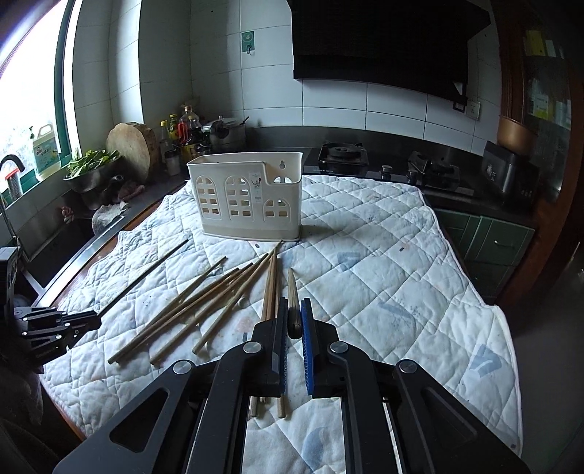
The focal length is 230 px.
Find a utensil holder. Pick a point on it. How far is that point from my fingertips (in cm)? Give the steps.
Where the fingertips would meet: pixel (292, 310), depth: about 12.9 cm
Utensil holder: pixel (248, 199), depth: about 35.2 cm
Ahead = object depth - fingertip depth = 35.2 - 12.9 = 22.3 cm
Right of the fingertips: about -6.9 cm
Down from the fingertips: about -11.5 cm
Distance = sqrt(ahead^2 + right^2 + down^2) = sqrt(22.3^2 + (-6.9)^2 + (-11.5)^2) = 26.0 cm
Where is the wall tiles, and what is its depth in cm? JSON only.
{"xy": [329, 103], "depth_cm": 96.4}
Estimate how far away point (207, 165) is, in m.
0.325
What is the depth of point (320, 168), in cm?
79.1
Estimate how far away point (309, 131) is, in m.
1.055
